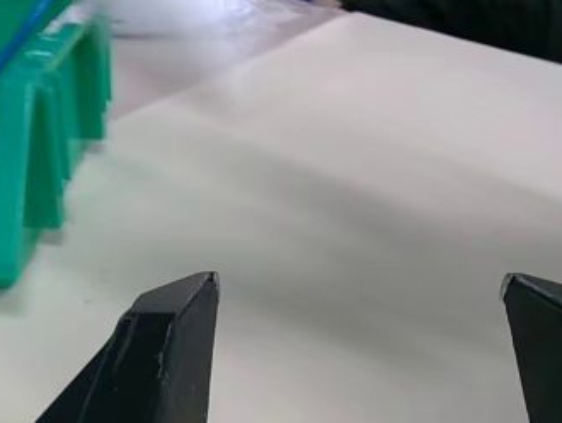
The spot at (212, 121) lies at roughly 40.7 centimeters from the camera.
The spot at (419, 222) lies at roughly 32.5 centimeters from the camera.
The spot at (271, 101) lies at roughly 44.6 centimeters from the camera.
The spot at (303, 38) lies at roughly 58.1 centimeters from the camera.
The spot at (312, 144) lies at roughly 39.1 centimeters from the camera.
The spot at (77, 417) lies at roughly 6.7 centimeters from the camera.
